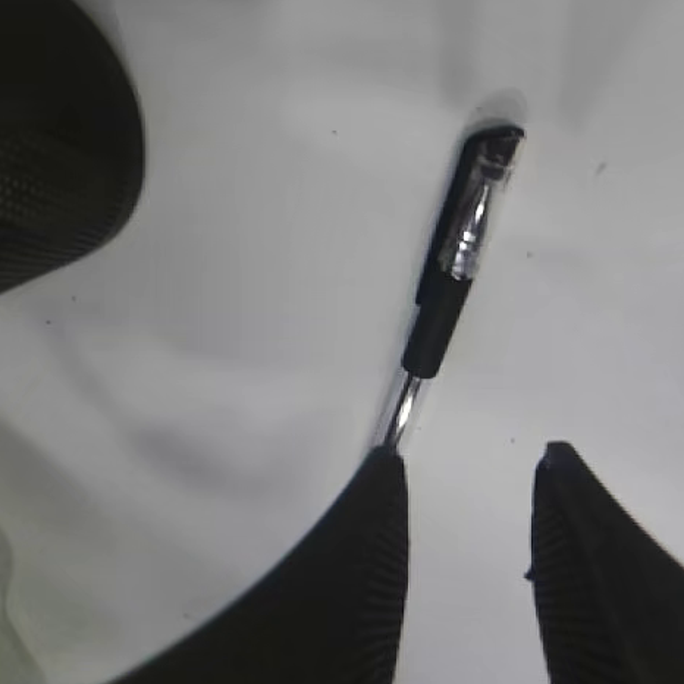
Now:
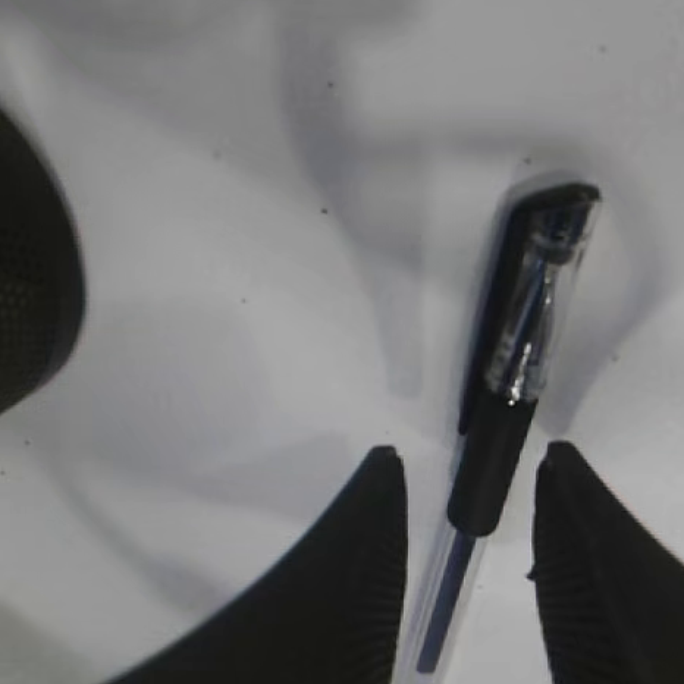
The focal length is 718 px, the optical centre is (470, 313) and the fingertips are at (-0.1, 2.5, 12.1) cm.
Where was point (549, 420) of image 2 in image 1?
[477, 300]
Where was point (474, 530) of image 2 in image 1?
[421, 374]
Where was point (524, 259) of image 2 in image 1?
[471, 174]
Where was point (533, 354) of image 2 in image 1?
[474, 242]
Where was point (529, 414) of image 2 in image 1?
[466, 288]
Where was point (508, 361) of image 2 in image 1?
[455, 249]
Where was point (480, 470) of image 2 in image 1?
[428, 329]
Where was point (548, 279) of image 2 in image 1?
[486, 190]
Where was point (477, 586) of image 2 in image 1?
[418, 426]
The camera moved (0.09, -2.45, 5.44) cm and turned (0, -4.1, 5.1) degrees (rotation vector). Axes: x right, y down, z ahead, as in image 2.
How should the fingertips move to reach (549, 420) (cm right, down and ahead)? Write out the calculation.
Same point in image 1: (477, 300)
Lens distortion: small
Without the rotation = (477, 300) rotated by (0, 4.1, -5.1) degrees = (527, 297)
Disparity in y = 297 - 420 = -123 px
Pixels from centre = 297 - 313 = -16 px
Depth = (focal length * move down - pixels from centre * move ahead) / disparity = (718 * (-2.45) - (-16) * 5.44) / (-123) = (-1759.1 - (-87.04)) / (-123) = -1672.06 / (-123) = 13.6 cm
Right of the camera = (x - centre x) * depth / focal length = (549 - 470) * 13.6 / 718 = 1.5 cm
Down from the camera = (y - centre y) * depth / focal length = (420 - 313) * 13.6 / 718 = 2.0 cm
From the fingertips = (right, down, depth) - fingertips = (1.5, 2.0, 13.6) - (-0.1, 2.5, 12.1) = (1.6, -0.5, 1.5) cm
Between the fingers? no
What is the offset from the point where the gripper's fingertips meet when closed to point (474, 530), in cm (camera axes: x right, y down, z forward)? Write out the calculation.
Same point in image 1: (421, 374)
Lens distortion: small
Without the rotation = (421, 374) rotated by (0, 4.1, -5.1) degrees = (478, 376)
Disparity in y = 376 - 530 = -154 px
Pixels from centre = 376 - 313 = 63 px
Depth = (focal length * move down - pixels from centre * move ahead) / disparity = (718 * (-2.45) - 63 * 5.44) / (-154) = (-1759.1 - 342.72) / (-154) = -2101.82 / (-154) = 13.6 cm
Right of the camera = (x - centre x) * depth / focal length = (474 - 470) * 13.6 / 718 = 0.1 cm
Down from the camera = (y - centre y) * depth / focal length = (530 - 313) * 13.6 / 718 = 4.1 cm
From the fingertips = (right, down, depth) - fingertips = (0.1, 4.1, 13.6) - (-0.1, 2.5, 12.1) = (0.2, 1.6, 1.5) cm
Between the fingers? no
